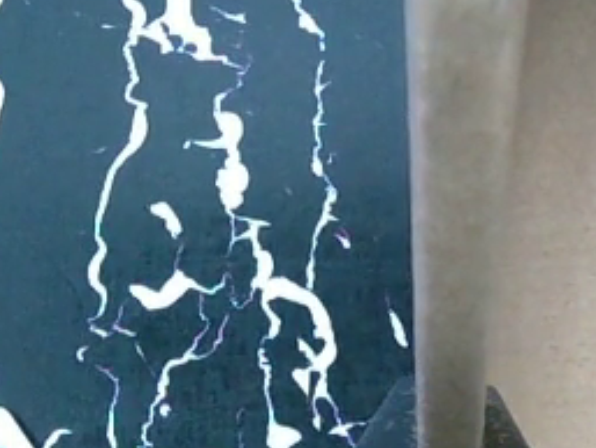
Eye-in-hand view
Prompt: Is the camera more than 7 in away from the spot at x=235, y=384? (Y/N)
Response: Y.

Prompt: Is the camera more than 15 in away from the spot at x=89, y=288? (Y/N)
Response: N.

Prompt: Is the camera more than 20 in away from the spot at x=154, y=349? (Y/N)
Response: N.

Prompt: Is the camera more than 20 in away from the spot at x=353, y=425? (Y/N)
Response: N.

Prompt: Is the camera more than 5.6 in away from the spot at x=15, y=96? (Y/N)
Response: Y.

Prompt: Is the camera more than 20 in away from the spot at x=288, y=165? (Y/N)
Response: N.

